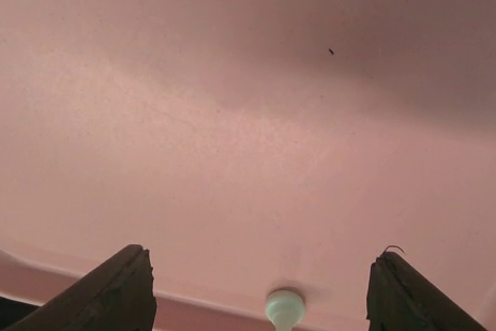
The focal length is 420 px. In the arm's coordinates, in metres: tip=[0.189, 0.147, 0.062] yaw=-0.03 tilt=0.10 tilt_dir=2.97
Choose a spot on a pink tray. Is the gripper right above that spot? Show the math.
Pink tray: at (238, 83)
Going straight down, the gripper lands at: (279, 163)
Error right in the image ≈ -0.014 m
Error up in the image ≈ 0.028 m
Image right, in the arm's axes = (cos(yaw), sin(yaw)) = (cos(-0.03), sin(-0.03)) = (1.000, -0.030)
Image up, in the arm's axes = (-sin(yaw), cos(yaw)) = (0.030, 1.000)
Move = error right × image right + error up × image up = -0.014 × (1.000, -0.030) + 0.028 × (0.030, 1.000) = (-0.013, 0.028) m
Goal = tip + move = (0.189, 0.147) + (-0.013, 0.028) = (0.176, 0.175) m
Distance to move = √((-0.013)² + 0.028²) = 0.031 m
Lined up (within 0.02 m)? 0.031 ≥ 0.02, so no
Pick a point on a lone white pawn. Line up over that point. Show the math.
Lone white pawn: at (283, 322)
Going straight down, the gripper lands at: (279, 163)
Error right in the image ≈ 0.003 m
Error up in the image ≈ -0.064 m
Image right, in the arm's axes = (cos(yaw), sin(yaw)) = (cos(-0.03), sin(-0.03)) = (1.000, -0.030)
Image up, in the arm's axes = (-sin(yaw), cos(yaw)) = (0.030, 1.000)
Move = error right × image right + error up × image up = 0.003 × (1.000, -0.030) + (-0.064) × (0.030, 1.000) = (0.001, -0.064) m
Goal = tip + move = (0.189, 0.147) + (0.001, -0.064) = (0.190, 0.083) m
Distance to move = √(0.001² + (-0.064)²) = 0.064 m
Lined up to begin with (within 0.02 m)? 0.064 ≥ 0.02, so no
